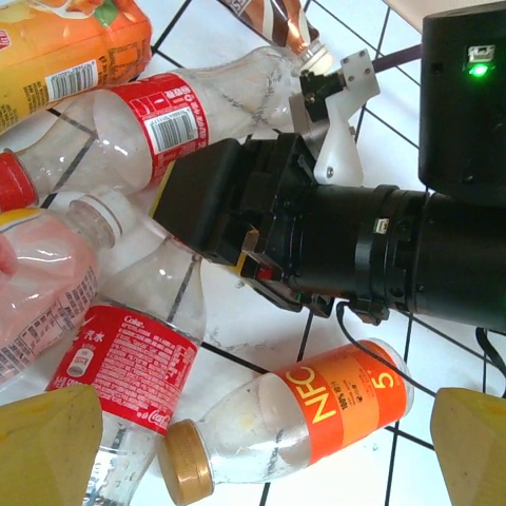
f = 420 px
The orange juice bottle at x=20, y=47 is the target; the vertical direction the orange NFC bottle at x=315, y=406 needs to travel in the image is up.
Direction to move the gripper sideways, away from the orange NFC bottle at x=315, y=406: left.
In image terms, the vertical direction the red-labelled cola bottle at x=152, y=121 must move to reach the orange NFC bottle at x=315, y=406 is down.
